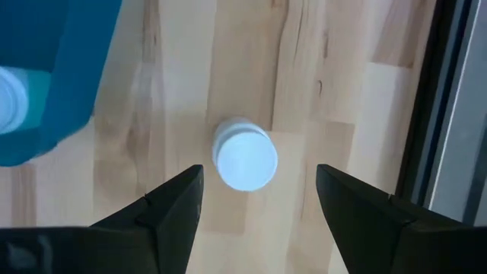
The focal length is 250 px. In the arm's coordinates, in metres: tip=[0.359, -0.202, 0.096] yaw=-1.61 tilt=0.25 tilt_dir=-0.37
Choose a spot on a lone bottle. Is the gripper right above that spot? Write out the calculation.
Lone bottle: at (243, 154)
Going straight down, the gripper lands at: (254, 161)
Error right in the image ≈ -0.006 m
Error up in the image ≈ 0.005 m
Image right, in the arm's axes = (cos(yaw), sin(yaw)) = (cos(-1.61), sin(-1.61)) = (-0.039, -0.999)
Image up, in the arm's axes = (-sin(yaw), cos(yaw)) = (0.999, -0.039)
Move = error right * image right + error up * image up = -0.006 * (-0.039, -0.999) + 0.005 * (0.999, -0.039) = (0.005, 0.006) m
New position = tip + move = (0.359, -0.202) + (0.005, 0.006) = (0.364, -0.196) m
Distance to move = sqrt(0.005^2 + 0.006^2) = 0.008 m
Lined up (within 0.02 m)? 0.008 < 0.02, so yes
